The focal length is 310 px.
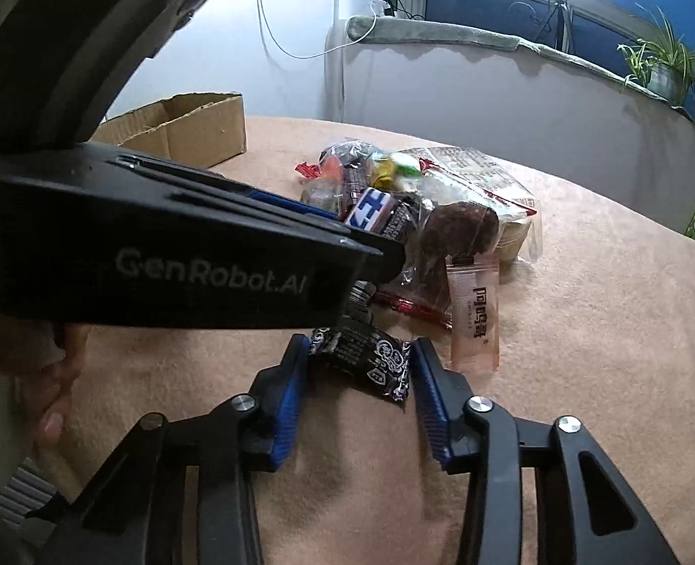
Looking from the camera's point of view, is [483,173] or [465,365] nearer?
[465,365]

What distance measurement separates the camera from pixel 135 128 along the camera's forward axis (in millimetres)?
296

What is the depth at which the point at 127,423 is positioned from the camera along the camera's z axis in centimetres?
9.3

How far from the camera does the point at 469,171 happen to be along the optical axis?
183 mm

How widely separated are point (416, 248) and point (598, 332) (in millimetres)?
120

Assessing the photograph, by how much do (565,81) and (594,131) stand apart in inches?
5.43

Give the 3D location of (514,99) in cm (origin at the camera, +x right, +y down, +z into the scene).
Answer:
(38.5, -41.9, 54.8)

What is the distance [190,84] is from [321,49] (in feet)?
1.34

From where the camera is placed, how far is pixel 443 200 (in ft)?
0.40

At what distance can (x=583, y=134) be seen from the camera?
510 millimetres

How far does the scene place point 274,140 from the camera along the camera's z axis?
1.072 feet

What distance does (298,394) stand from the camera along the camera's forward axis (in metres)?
0.10

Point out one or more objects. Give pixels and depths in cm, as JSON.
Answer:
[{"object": "open cardboard box", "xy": [189, 121], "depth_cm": 22.0}, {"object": "pale pink sachet", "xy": [476, 315], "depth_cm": 11.4}, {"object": "small black printed packet", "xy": [366, 356], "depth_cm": 11.6}]

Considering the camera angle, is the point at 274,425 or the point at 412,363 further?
the point at 412,363

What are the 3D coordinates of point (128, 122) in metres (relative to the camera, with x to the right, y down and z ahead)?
(-0.285, -0.199, 0.284)

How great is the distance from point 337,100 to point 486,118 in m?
0.39

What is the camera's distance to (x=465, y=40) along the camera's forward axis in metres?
0.51
